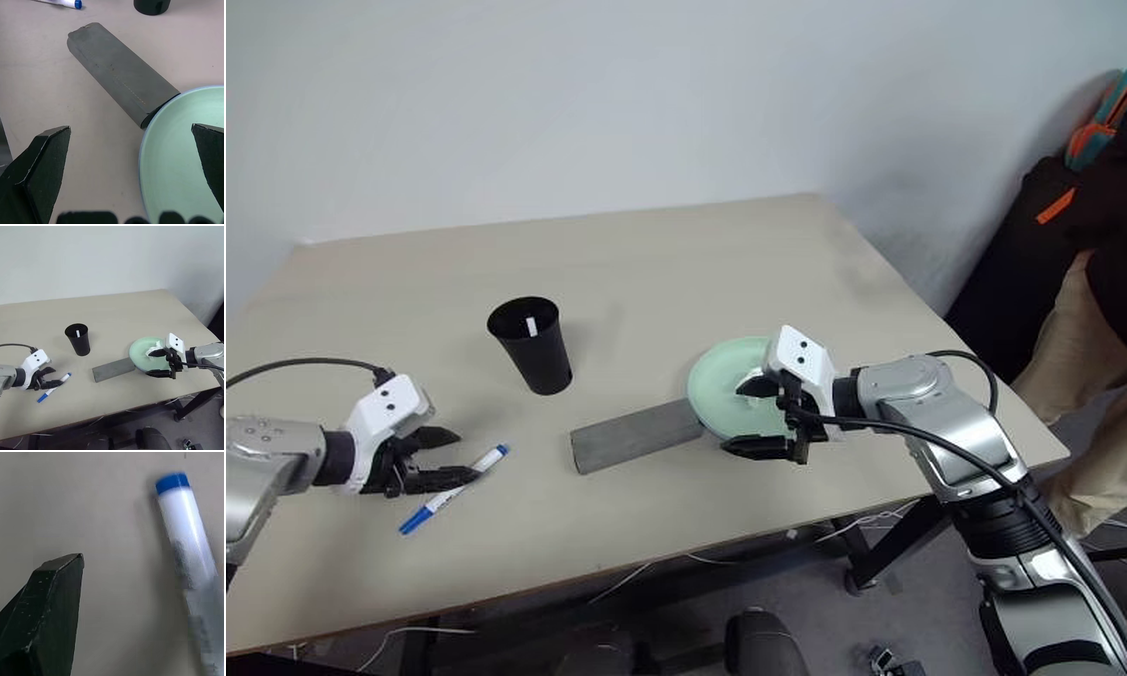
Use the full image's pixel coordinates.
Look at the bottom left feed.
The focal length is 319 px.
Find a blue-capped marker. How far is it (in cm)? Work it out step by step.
Pixel: (197, 582)
Edges: (183, 597), (221, 586)
Apparent span = √((221 - 183)² + (597 - 586)²) = 40 px
True span ≈ 1.4 cm
Distance from the camera = focal length × true span / apparent span = 319 × 1.4 / 40 = 11.2 cm
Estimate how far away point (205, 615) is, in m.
0.109
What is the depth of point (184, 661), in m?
0.117
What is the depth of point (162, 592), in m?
0.123
